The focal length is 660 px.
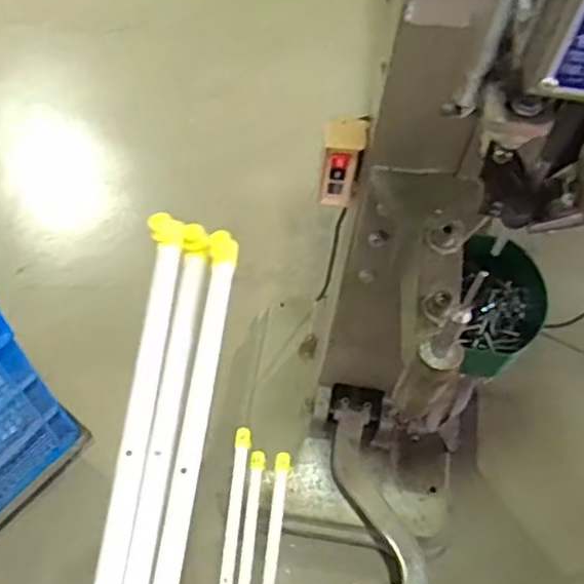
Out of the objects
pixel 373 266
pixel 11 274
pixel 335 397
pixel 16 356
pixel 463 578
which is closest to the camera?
pixel 373 266

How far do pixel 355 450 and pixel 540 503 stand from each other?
1.779ft

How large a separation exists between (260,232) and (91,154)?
1.979 feet

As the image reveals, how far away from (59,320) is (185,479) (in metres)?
1.587

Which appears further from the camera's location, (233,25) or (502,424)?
(233,25)

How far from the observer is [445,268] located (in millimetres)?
670

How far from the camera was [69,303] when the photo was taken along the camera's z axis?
191.1 centimetres

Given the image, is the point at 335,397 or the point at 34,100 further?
the point at 34,100

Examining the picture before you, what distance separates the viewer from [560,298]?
1.801 metres

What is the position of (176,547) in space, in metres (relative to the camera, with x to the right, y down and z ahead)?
(-0.078, 0.172, 0.429)

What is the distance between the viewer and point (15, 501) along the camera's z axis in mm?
1359

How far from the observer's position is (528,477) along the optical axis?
5.167 ft

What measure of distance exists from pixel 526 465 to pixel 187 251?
128.4 centimetres

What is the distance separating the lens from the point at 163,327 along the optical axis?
519 mm

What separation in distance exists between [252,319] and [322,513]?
0.534 meters

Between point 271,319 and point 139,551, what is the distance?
3.954 ft

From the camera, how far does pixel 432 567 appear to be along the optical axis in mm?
1505

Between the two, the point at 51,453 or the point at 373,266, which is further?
the point at 51,453

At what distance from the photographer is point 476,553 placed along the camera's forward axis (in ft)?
4.908

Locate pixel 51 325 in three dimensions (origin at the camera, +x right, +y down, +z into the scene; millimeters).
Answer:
(-708, 101, 1918)

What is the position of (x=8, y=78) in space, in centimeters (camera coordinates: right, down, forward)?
(-84.1, -62.7, 199.4)

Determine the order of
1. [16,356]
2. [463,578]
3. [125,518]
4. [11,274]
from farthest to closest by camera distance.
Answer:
[11,274] > [463,578] > [16,356] > [125,518]

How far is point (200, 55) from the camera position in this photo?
8.879 feet
